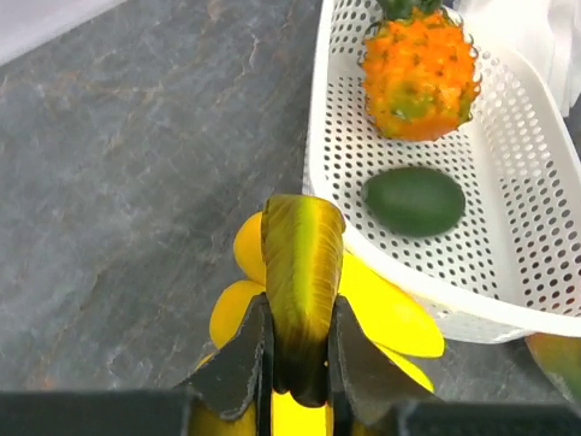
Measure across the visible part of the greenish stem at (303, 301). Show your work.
Physical size ~ 5.5 cm
Endpoints: (303, 195), (303, 404)
Apparent size = 404 - 195 = 209 px
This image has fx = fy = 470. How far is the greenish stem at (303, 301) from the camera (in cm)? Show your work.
Distance = focal length * physical size / apparent size = 470 * 5.5 / 209 = 12.4 cm
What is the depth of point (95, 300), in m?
0.405
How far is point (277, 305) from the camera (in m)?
0.122
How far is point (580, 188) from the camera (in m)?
0.374
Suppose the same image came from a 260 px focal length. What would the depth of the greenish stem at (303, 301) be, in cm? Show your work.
Distance = focal length * physical size / apparent size = 260 * 5.5 / 209 = 6.8 cm
